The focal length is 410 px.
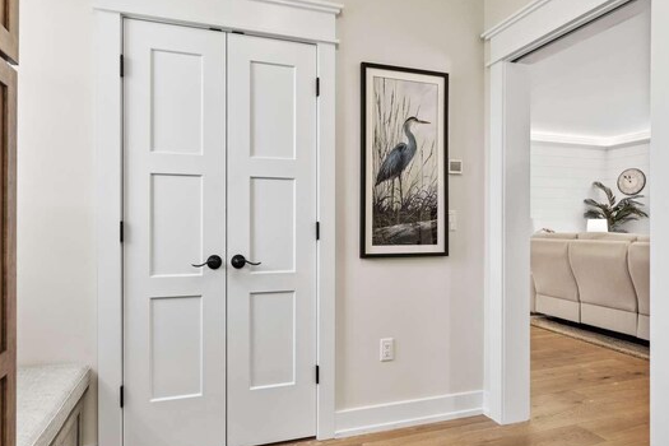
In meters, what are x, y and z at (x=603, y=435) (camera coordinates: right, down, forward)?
(1.43, 1.13, 2.31)

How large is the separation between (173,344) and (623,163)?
349 inches

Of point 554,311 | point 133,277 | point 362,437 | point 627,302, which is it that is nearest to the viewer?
point 133,277

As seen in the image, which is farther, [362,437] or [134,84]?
[362,437]

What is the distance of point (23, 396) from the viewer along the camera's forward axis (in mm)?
1489

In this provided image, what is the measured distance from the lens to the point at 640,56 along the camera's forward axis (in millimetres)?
4185

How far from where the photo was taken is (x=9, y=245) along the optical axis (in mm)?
887

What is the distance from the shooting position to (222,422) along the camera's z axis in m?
2.04

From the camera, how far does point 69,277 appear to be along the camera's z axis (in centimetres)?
181

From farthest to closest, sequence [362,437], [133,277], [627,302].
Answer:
1. [627,302]
2. [362,437]
3. [133,277]

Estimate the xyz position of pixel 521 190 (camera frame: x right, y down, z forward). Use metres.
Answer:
(1.08, -0.19, 2.48)

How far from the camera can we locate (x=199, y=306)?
6.56ft

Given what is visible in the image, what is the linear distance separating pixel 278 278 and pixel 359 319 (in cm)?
53

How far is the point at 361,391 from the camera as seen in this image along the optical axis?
232cm

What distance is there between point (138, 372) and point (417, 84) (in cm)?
211

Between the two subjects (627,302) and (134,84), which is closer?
(134,84)

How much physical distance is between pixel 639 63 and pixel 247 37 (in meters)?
4.20

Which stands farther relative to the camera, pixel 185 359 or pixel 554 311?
pixel 554 311

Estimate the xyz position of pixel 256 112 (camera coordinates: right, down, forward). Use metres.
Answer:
(-0.40, -0.56, 2.10)

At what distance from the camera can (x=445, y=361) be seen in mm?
2509

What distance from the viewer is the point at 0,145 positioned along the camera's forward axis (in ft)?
2.84

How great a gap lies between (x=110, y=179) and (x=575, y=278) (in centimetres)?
445

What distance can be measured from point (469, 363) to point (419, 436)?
544 mm
